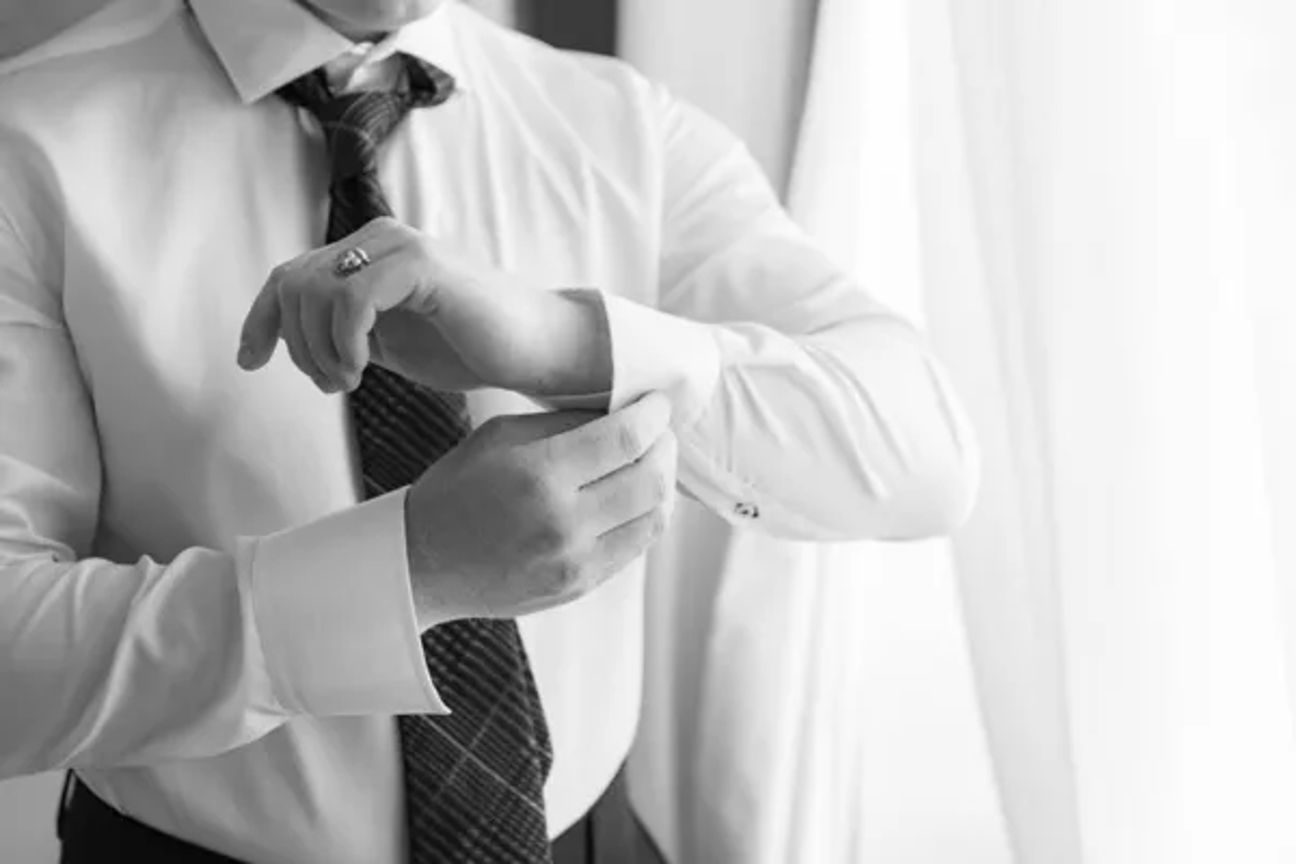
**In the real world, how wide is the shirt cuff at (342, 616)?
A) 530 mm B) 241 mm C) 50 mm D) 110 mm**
D

